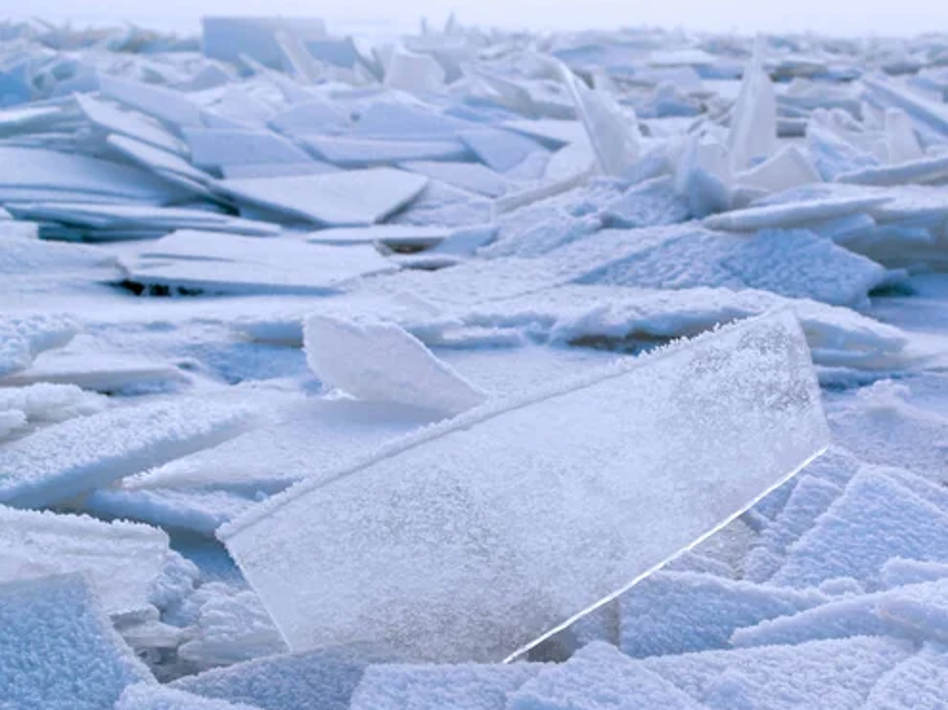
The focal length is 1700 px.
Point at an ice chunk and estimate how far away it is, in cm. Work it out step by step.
Pixel: (554, 475)
Edges: (267, 601), (812, 389)
Span in the image = √((812 − 267)² + (601 − 389)²) = 585 px
Actual span ≈ 58.0 cm
Depth = focal length × actual span / span in the image = 1700 × 58.0 / 585 = 168.5 cm
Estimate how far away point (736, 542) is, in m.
2.038
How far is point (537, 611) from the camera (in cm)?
168.6
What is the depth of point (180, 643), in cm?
183.6
